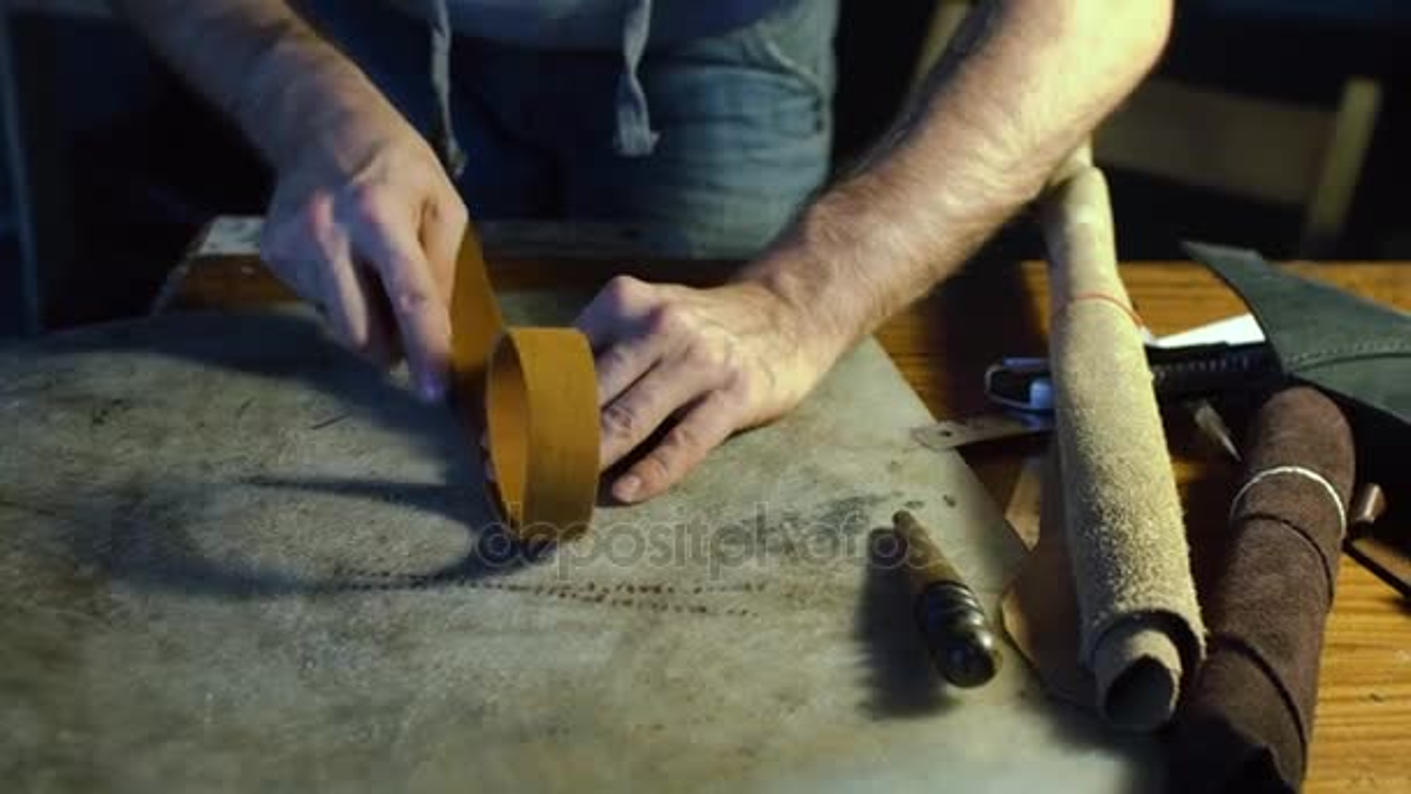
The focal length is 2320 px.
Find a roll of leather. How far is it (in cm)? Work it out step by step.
Location: (1115, 470)
Edges: (1073, 159), (1152, 725)
Span in pixels = √((1152 - 1073)² + (725 - 159)²) = 571 px
True span ≈ 32.1 cm
Distance from the camera = focal length · true span / span in pixels = 2320 · 32.1 / 571 = 130.4 cm
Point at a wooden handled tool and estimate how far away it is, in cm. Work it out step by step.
Location: (945, 609)
Edges: (899, 511), (982, 683)
Span in pixels = √((982 - 899)² + (683 - 511)²) = 191 px
True span ≈ 10.0 cm
Distance from the camera = focal length · true span / span in pixels = 2320 · 10.0 / 191 = 121.5 cm
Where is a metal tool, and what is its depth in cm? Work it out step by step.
Location: (1163, 374)
Edges: (985, 386), (1277, 365)
Span in pixels = √((1277 - 985)² + (386 - 365)²) = 293 px
True span ≈ 18.8 cm
Distance from the camera = focal length · true span / span in pixels = 2320 · 18.8 / 293 = 148.9 cm
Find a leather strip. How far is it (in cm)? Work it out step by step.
Location: (525, 407)
Edges: (467, 228), (572, 535)
Span in pixels = √((572 - 467)² + (535 - 228)²) = 324 px
True span ≈ 18.2 cm
Distance from the camera = focal length · true span / span in pixels = 2320 · 18.2 / 324 = 130.3 cm
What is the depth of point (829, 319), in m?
1.523
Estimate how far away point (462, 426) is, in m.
1.448
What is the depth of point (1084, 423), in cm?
137.5
